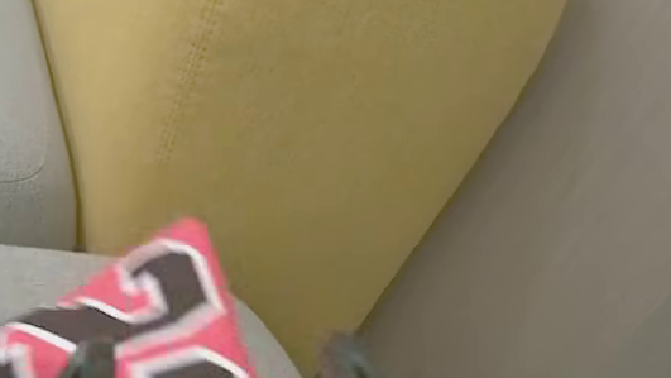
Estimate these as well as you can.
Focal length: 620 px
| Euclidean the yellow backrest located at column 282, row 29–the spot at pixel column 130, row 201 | 173 millimeters |
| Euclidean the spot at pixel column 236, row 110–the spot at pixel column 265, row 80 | 29 millimeters |
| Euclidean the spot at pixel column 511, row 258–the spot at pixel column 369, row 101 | 211 millimeters |
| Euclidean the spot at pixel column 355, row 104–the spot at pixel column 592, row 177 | 208 millimeters |
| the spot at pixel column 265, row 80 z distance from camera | 446 millimeters |
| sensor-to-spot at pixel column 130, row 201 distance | 481 millimeters |
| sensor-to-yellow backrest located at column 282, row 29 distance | 432 millimeters |
